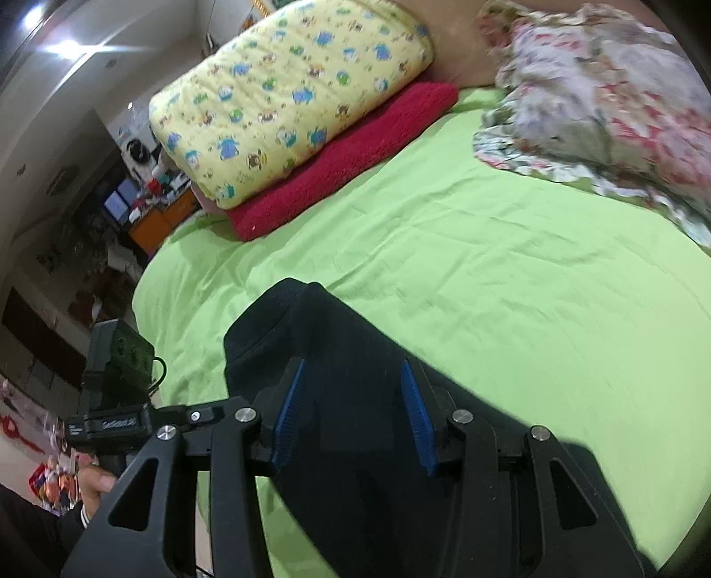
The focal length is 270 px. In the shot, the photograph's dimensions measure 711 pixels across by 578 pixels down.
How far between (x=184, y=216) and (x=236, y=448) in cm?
254.3

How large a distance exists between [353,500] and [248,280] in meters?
0.293

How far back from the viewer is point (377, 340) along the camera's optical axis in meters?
0.181

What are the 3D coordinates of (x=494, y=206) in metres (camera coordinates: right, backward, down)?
(0.140, -0.237, -0.086)

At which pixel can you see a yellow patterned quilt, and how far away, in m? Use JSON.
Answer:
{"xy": [285, 98], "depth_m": 0.332}

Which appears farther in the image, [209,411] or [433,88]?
[433,88]

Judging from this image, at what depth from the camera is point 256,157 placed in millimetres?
344

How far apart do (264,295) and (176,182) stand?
265.6cm

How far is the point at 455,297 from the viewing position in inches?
8.02

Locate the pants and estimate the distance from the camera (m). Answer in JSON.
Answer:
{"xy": [338, 338], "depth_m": 0.192}

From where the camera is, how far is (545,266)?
17.8 centimetres

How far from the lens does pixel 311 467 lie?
15.3 centimetres

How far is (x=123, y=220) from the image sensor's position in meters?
2.969

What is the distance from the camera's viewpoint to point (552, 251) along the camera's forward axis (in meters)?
0.180

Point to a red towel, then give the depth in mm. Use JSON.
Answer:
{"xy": [347, 156], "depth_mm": 375}

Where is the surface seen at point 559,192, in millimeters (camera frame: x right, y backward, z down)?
(207, -205, -101)

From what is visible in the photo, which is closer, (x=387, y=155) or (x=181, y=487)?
(x=181, y=487)

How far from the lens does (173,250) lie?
41.2 cm

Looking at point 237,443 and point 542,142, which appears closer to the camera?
point 237,443

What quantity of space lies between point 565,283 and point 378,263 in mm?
170
